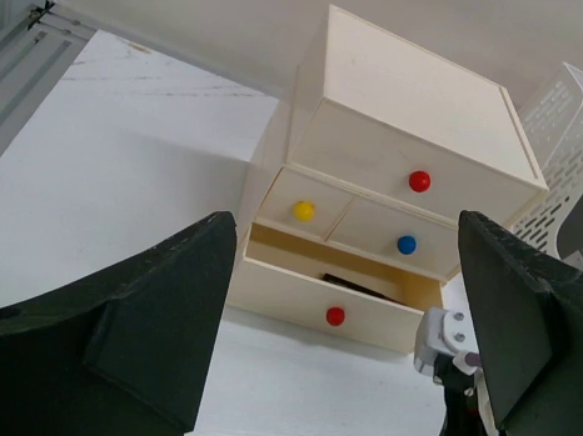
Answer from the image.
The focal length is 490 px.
end effector lateral offset to the drawer box at <372, 229> ... Right by 1.6 centimetres.
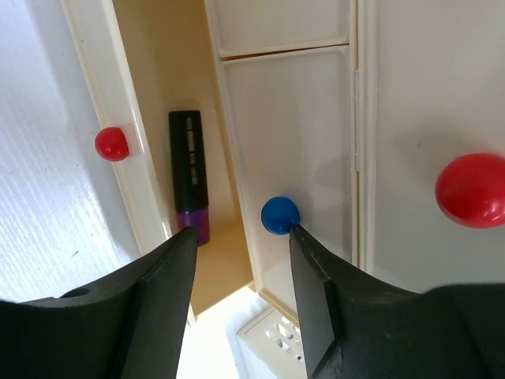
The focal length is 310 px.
end effector lateral offset to the small red knob at <111, 145> ... Left by 7.2 centimetres.
